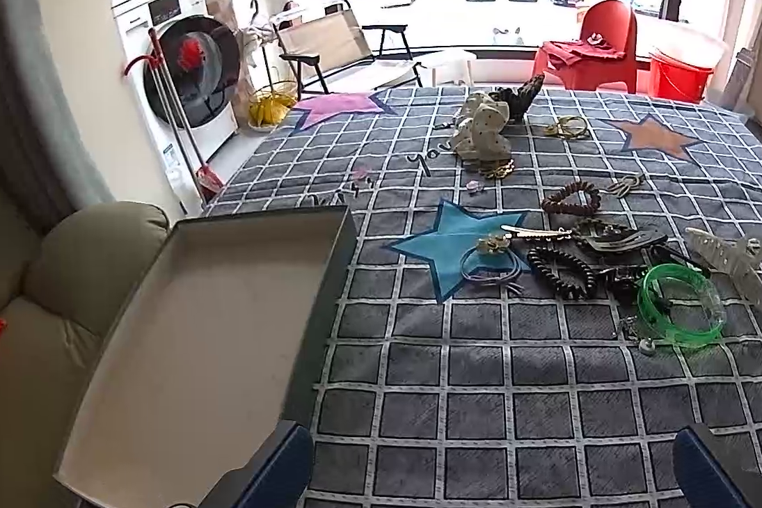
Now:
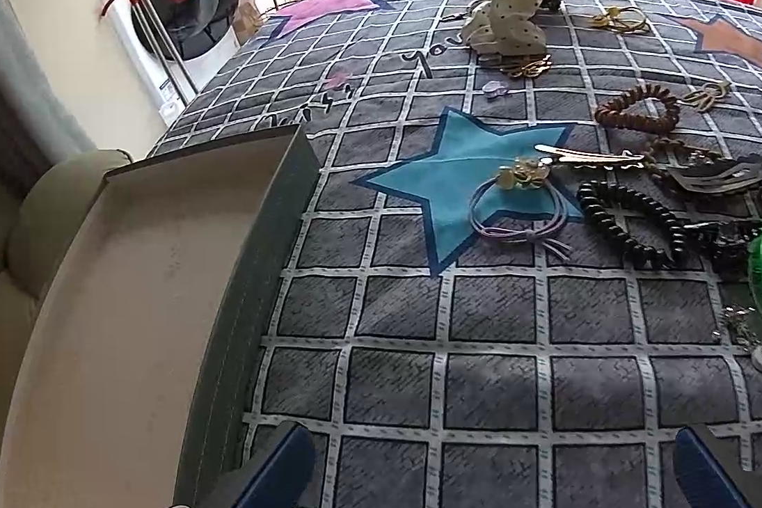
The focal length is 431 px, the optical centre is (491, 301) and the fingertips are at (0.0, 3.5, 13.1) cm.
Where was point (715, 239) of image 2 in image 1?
[614, 278]
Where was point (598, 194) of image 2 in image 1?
[540, 255]
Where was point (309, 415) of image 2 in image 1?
[363, 380]
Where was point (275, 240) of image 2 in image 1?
[334, 282]
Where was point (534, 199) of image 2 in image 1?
[500, 259]
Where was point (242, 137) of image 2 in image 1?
[294, 210]
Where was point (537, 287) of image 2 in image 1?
[502, 309]
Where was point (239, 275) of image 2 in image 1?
[318, 303]
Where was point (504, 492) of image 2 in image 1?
[485, 418]
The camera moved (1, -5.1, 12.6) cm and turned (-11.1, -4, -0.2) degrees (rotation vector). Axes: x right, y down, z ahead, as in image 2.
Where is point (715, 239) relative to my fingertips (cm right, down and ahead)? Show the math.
Same point in image 1: (614, 278)
Lens distortion: too large to triangulate
Estimated depth ~ 18.9 cm
Right of the camera ~ 10.9 cm
Down from the camera ~ -3.0 cm
From the fingertips = (right, down, depth) - fingertips = (10.9, -3.0, 18.9) - (0.0, 3.5, 13.1) = (10.9, -6.5, 5.8) cm
Would closing now pinch that exact spot? no
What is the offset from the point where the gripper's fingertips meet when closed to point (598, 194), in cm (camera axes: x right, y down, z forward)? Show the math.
Same point in image 1: (540, 255)
Lens distortion: too large to triangulate
Estimated depth ~ 21.9 cm
Right of the camera ~ 5.7 cm
Down from the camera ~ -5.7 cm
From the fingertips = (right, down, depth) - fingertips = (5.7, -5.7, 21.9) - (0.0, 3.5, 13.1) = (5.7, -9.2, 8.8) cm
Would closing now pinch that exact spot? no
